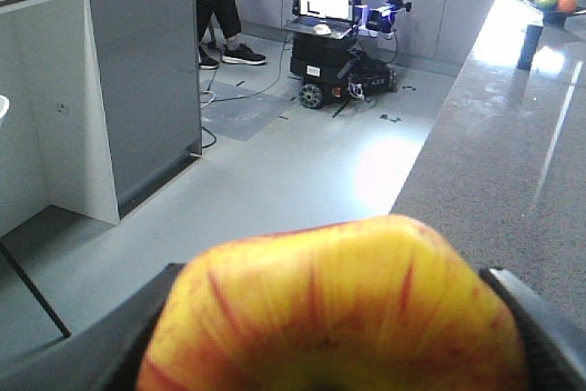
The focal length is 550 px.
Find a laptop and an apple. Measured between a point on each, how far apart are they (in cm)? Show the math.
Laptop: at (324, 1), depth ≈ 317.1 cm
Apple: at (352, 336), depth ≈ 8.4 cm
Gap in the image plane ≈ 98.7 cm
Depth gap = 317.1 - 8.4 = 308.7 cm
Straight-line distance = sqrt(gap in the image plane^2 + depth gap^2) = sqrt(98.7^2 + 308.7^2) = 324.1 cm
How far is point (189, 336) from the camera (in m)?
0.08
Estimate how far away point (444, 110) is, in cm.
129.6
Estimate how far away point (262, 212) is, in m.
2.33
